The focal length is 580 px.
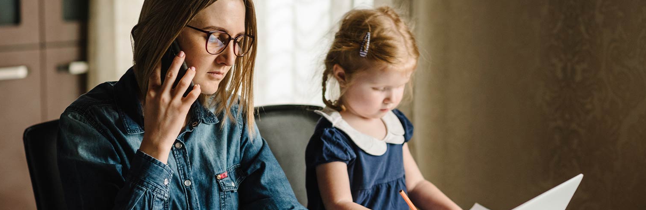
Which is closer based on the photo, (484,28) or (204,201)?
(204,201)

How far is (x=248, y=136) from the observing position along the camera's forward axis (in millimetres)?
1188

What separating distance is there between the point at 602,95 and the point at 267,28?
1251 millimetres

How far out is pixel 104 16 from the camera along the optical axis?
2.66 meters

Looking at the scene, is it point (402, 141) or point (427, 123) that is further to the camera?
point (427, 123)

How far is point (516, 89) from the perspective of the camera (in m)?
1.78

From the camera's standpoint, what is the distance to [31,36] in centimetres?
245

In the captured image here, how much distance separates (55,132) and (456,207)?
2.79 ft

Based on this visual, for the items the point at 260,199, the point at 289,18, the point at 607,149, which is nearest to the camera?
the point at 260,199

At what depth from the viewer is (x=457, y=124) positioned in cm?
197

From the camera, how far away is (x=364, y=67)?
3.99ft

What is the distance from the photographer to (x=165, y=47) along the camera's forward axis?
3.07ft

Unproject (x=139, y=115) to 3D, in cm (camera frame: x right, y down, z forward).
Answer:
(-32, 2, 102)

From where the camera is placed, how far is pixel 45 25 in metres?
2.49

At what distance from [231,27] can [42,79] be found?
1.87 meters

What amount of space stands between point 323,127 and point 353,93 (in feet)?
0.34

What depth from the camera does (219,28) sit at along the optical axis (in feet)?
3.24

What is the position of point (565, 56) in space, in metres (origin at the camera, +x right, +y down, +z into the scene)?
(0.69, -0.14, 1.64)

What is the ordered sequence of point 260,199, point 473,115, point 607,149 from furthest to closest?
point 473,115 → point 607,149 → point 260,199

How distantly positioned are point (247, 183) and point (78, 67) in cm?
182

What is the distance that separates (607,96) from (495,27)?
1.28ft

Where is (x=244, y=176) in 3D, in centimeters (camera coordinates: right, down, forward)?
(-16, 14, 117)

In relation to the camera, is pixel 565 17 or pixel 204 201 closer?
pixel 204 201
